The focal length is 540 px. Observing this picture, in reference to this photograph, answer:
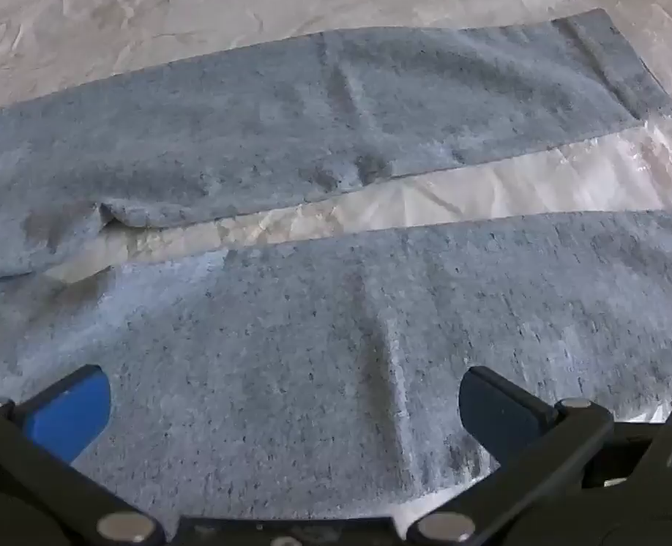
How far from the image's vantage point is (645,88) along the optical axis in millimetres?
425

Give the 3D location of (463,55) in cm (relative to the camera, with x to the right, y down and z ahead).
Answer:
(11.6, -19.1, 45.7)

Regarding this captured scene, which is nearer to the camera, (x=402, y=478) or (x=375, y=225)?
(x=402, y=478)

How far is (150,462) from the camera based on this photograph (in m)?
0.30

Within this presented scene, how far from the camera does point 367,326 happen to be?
33.3 centimetres

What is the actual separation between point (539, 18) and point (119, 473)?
52.9 cm

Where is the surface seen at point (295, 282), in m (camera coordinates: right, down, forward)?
(-0.026, 0.006, 0.356)

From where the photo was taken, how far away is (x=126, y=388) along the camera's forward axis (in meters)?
0.32

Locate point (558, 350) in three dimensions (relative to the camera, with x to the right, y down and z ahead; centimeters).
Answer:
(13.6, 4.7, 31.5)

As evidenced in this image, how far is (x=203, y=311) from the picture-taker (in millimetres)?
346

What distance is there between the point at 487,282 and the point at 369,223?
92 mm

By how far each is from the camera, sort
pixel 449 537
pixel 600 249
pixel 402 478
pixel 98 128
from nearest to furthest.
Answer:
pixel 449 537 < pixel 402 478 < pixel 600 249 < pixel 98 128

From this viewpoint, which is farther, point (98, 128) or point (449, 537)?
point (98, 128)

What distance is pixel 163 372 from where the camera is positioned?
324 mm

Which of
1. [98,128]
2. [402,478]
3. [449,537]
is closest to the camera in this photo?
[449,537]

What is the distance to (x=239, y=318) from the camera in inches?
13.48

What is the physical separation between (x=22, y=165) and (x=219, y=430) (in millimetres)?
312

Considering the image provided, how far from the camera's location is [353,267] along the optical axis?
1.180ft

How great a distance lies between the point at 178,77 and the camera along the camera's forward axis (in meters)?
0.47

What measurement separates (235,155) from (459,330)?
0.22 m

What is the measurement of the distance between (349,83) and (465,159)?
123mm

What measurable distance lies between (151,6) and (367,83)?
278 mm
